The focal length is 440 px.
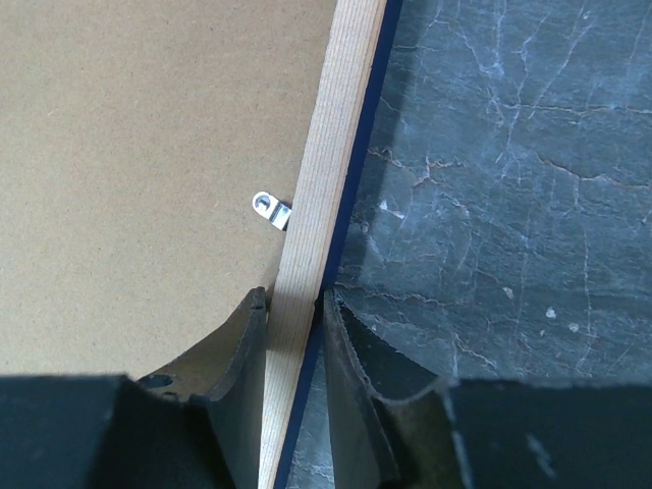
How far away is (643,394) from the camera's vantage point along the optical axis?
3.6cm

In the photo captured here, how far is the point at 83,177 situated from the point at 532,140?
165 millimetres

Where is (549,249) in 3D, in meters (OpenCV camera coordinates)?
(0.067, 0.001, 0.136)

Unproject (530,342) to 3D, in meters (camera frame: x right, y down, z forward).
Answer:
(0.063, 0.031, 0.140)

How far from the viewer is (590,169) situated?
13.2cm

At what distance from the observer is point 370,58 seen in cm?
13.4

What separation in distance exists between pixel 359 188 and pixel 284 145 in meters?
0.029

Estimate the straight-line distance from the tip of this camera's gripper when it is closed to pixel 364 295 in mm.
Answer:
24

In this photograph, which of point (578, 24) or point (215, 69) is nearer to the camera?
point (578, 24)

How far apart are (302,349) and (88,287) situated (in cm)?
12.7

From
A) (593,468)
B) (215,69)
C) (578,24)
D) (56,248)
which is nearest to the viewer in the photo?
(593,468)

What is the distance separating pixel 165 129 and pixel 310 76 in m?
0.058

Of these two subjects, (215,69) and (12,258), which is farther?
(12,258)

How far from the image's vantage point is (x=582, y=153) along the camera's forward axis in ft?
0.434

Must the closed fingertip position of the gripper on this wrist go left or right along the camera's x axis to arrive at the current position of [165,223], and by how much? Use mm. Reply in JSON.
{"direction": "left", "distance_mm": 50}

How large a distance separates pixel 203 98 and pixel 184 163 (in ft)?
0.079

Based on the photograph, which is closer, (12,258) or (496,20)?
(496,20)

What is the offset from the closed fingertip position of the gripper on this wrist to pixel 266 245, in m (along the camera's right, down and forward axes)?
(-0.010, -0.018, 0.003)

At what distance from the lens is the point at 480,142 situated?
5.50 inches

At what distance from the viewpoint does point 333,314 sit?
0.389 ft

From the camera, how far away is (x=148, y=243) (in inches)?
6.54

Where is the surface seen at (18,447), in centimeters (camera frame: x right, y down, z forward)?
(-2.2, 1.4, 2.9)

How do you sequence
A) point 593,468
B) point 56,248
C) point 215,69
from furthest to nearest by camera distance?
point 56,248 > point 215,69 > point 593,468

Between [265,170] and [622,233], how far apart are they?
110mm

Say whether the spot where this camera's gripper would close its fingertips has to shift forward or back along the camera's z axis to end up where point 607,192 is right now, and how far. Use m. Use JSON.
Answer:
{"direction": "back", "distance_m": 0.018}

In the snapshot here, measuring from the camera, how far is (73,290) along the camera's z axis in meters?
0.178

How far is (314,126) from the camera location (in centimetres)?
13.7
